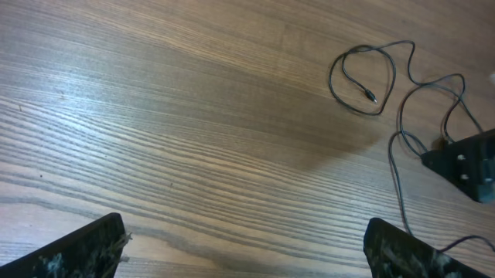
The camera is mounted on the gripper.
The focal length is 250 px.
Query: How far forward until the jaws are level with the small plug? No need to be exact.
Result: 33 centimeters
Query: is the small plug left of the jaws
Result: No
